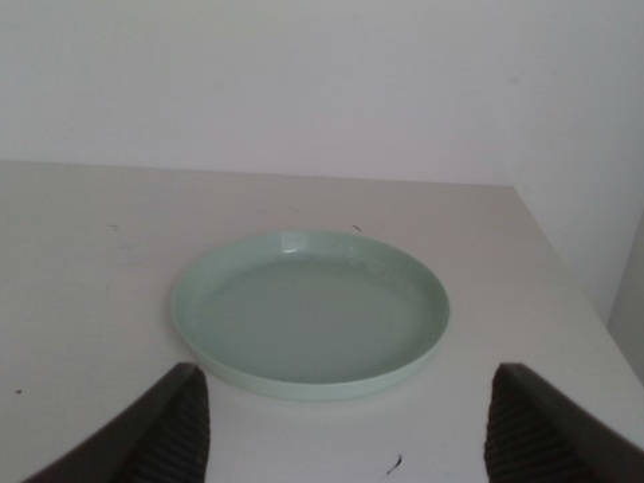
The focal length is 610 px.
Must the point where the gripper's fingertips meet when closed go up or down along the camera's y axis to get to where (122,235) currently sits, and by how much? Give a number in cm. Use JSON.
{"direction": "up", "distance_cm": 3.6}

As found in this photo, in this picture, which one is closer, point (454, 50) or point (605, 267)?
point (454, 50)

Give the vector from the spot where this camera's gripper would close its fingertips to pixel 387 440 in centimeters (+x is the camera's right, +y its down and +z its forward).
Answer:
(2.8, 7.6, 20.8)

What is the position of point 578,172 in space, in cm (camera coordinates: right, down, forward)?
(27.3, -7.3, 64.8)

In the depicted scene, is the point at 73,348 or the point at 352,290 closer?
the point at 73,348

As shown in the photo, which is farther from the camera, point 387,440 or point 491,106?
point 491,106

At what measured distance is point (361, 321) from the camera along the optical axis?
419mm

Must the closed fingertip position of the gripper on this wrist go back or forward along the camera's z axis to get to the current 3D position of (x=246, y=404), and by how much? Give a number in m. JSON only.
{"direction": "forward", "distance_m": 0.226}

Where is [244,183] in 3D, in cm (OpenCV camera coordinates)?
(-8.0, -6.0, 62.7)

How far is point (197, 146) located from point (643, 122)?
0.46 meters

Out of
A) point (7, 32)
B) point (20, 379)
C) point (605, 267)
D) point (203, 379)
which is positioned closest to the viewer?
point (203, 379)

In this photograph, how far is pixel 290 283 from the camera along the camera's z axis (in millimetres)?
457

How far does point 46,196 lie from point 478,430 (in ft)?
1.45

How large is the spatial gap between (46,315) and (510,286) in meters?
0.34

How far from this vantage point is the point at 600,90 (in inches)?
23.76

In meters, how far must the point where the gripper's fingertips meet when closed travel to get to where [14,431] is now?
0.27

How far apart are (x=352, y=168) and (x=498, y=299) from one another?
249mm

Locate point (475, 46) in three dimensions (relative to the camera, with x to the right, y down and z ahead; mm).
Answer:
(147, -187, 584)

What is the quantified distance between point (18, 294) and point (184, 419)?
0.39 m

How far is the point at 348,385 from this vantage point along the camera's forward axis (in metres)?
0.34

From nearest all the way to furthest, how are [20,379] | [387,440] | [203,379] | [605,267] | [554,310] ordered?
[203,379] → [387,440] → [20,379] → [554,310] → [605,267]

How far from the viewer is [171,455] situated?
0.09m

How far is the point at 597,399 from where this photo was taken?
1.185 feet

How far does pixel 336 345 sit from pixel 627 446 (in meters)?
0.31

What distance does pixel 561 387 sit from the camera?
1.215 feet

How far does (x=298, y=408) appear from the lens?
344 millimetres

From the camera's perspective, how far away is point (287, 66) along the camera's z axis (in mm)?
596
